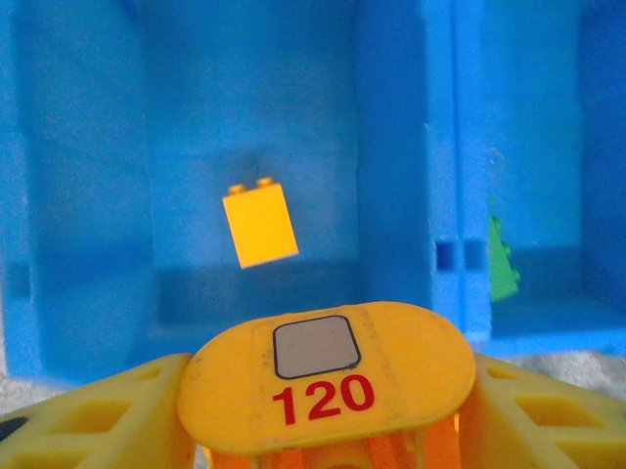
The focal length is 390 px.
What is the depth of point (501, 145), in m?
0.249
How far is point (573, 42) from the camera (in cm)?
25.0
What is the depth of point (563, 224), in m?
0.255
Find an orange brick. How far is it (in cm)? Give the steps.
Position in the image: (260, 226)
Edges: (251, 189), (270, 261)
Apparent size = √((270 - 251)² + (261 - 189)²) = 74 px
Physical size ≈ 3.9 cm
Distance = focal length · physical size / apparent size = 390 · 3.9 / 74 = 20.6 cm
